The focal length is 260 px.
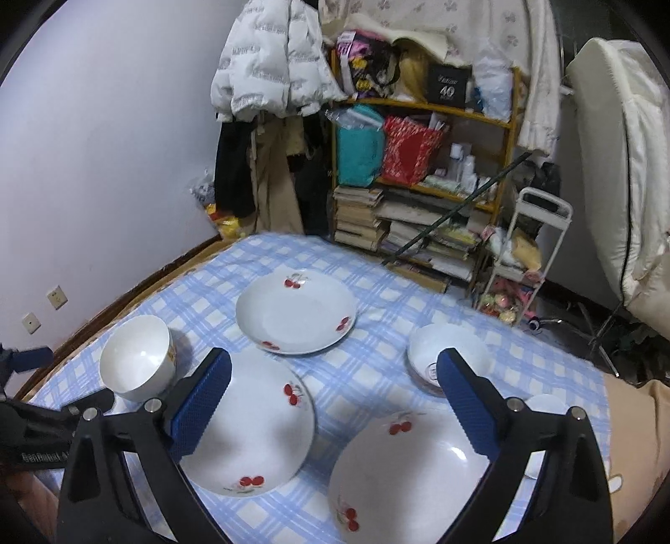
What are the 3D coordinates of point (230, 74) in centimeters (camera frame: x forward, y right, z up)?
(57.2, -32.5, 63.8)

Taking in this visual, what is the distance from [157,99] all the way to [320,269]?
3.577 feet

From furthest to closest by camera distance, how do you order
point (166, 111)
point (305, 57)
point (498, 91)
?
point (166, 111), point (305, 57), point (498, 91)

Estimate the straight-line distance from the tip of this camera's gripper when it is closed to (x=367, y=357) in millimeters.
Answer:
226

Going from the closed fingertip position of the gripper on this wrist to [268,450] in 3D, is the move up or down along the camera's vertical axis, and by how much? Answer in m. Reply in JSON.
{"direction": "down", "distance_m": 0.157}

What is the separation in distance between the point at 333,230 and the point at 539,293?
111.8cm

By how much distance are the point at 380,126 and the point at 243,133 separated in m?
0.539

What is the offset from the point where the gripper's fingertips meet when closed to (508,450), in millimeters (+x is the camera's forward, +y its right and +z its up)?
(-84, 45, -9)

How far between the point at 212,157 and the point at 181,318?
101.5 cm

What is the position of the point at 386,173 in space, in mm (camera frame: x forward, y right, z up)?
(941, 202, 407)

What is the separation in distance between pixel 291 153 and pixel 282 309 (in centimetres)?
83.8

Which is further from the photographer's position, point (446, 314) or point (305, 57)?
point (305, 57)

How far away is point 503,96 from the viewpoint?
21.88 inches

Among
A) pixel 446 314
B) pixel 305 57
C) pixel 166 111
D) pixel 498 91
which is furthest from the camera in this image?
pixel 166 111

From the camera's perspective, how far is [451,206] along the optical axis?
90.9 cm

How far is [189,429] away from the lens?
0.211 ft

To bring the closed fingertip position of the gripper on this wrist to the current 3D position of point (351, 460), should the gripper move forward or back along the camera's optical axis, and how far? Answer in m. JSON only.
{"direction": "forward", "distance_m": 0.090}

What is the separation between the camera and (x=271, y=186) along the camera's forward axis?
3.556 ft

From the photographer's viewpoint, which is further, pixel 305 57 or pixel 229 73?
pixel 305 57

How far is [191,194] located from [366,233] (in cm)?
86.3

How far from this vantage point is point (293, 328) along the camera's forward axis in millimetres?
385

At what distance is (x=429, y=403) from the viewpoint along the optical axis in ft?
0.936

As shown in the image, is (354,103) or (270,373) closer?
(270,373)

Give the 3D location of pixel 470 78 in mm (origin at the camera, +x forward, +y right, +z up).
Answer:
(612, 480, 708)

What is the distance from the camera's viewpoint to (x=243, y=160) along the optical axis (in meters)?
0.949

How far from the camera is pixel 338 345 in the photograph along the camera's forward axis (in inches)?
14.02

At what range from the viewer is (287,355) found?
1.122ft
